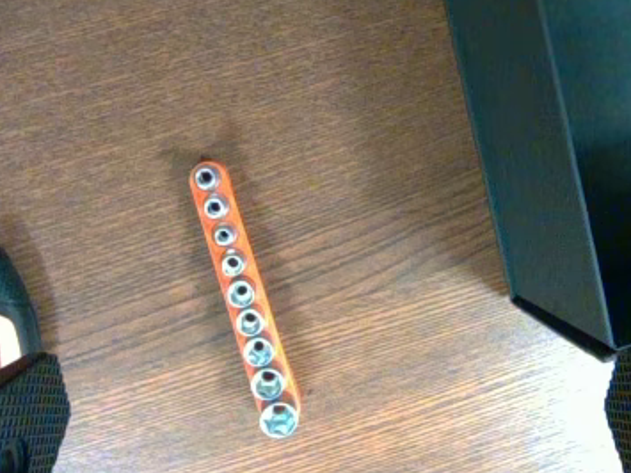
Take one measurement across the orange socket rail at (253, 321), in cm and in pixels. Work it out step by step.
True span: about 11.9 cm
Edges: (206, 161), (286, 433)
Span in the image = sqrt((286 - 206)^2 + (433 - 161)^2) = 284 px
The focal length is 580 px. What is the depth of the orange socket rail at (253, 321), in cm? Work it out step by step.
Depth = focal length * true span / span in the image = 580 * 11.9 / 284 = 24.3 cm
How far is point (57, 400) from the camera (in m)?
0.094
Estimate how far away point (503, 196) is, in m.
0.257
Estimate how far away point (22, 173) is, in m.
0.251
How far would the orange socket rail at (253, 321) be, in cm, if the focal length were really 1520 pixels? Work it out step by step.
Depth = focal length * true span / span in the image = 1520 * 11.9 / 284 = 63.7 cm
